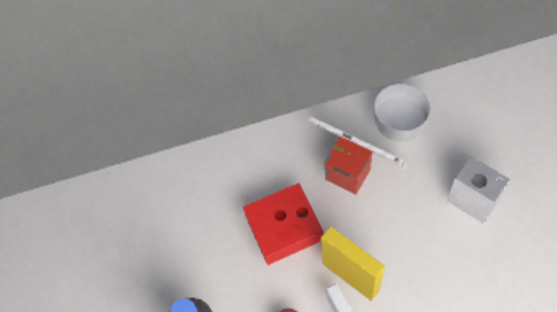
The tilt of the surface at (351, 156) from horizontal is 0 deg.
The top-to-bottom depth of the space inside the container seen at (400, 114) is 33 millimeters.
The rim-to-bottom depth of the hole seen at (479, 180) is 28 millimeters.
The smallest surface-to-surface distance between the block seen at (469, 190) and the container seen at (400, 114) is 94 millimeters.
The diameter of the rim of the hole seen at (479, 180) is 23 millimeters.
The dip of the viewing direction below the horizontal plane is 62 deg.
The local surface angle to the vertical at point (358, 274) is 1 deg.
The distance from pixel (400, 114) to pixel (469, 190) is 192 millimeters.
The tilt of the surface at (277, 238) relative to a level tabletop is 4 deg.
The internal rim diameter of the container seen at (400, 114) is 84 millimeters.
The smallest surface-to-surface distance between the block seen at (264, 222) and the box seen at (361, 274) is 23 millimeters.
